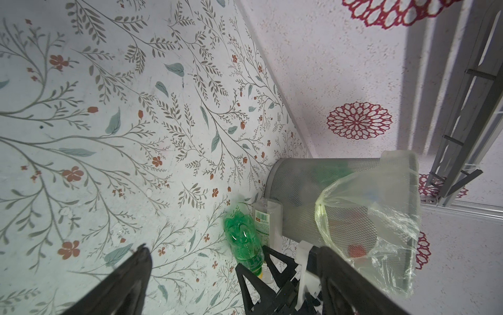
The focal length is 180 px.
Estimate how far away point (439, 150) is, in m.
0.385
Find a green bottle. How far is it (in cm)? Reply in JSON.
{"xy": [243, 240], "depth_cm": 34.0}
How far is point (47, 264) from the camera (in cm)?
17.7
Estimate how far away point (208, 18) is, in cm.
31.1
